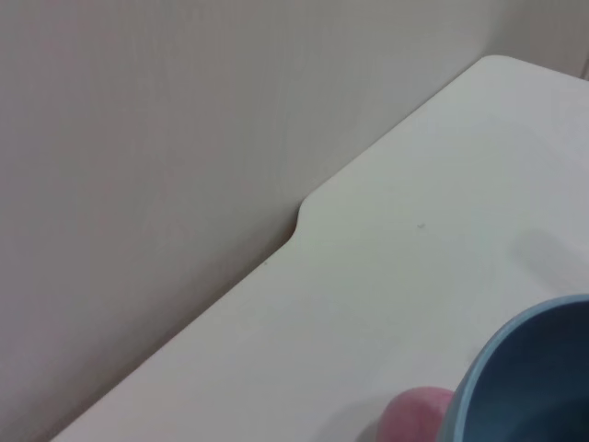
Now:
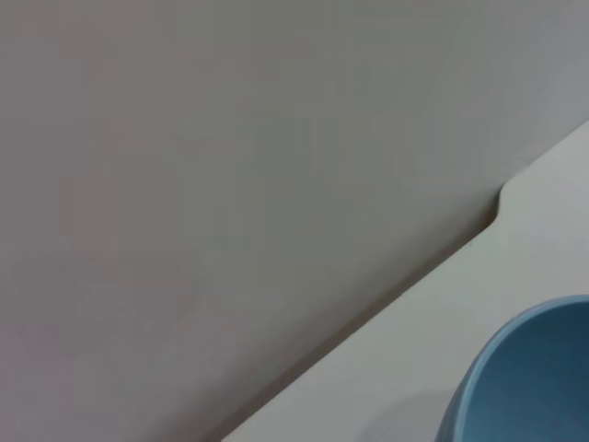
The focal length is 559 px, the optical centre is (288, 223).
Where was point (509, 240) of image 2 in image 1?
[303, 257]
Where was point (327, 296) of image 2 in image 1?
[106, 330]
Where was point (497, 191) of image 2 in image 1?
[298, 207]
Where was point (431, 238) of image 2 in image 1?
[229, 257]
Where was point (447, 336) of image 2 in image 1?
[233, 362]
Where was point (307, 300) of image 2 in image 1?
[80, 337]
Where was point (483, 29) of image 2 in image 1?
[253, 49]
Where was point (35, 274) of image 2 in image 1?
out of view
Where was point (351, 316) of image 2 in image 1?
[142, 346]
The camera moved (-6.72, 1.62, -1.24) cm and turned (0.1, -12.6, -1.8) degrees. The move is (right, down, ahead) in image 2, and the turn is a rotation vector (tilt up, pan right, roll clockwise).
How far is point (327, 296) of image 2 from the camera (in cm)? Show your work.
Match in image 1: (106, 330)
Lens distortion: small
With the camera's turn undone = (106, 330) rotated by (-0.1, 12.6, 1.8) degrees = (232, 322)
Shift in x = 232 - 327 = -95 px
Pixels from centre = 232 - 288 = -56 px
Depth = (focal length * move right - pixels from centre * move ahead) / shift = (559 * (-6.72) - (-56) * (-1.24)) / (-95) = (-3756.48 - 69.44) / (-95) = -3825.92 / (-95) = 40.3 cm
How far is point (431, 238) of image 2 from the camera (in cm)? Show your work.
Match in image 1: (229, 257)
Lens distortion: small
With the camera's turn undone = (229, 257) rotated by (-0.1, 12.6, 1.8) degrees = (351, 258)
Shift in x = 351 - 431 = -80 px
Pixels from centre = 351 - 288 = 63 px
Depth = (focal length * move right - pixels from centre * move ahead) / shift = (559 * (-6.72) - 63 * (-1.24)) / (-80) = (-3756.48 - (-78.12)) / (-80) = -3678.36 / (-80) = 46.0 cm
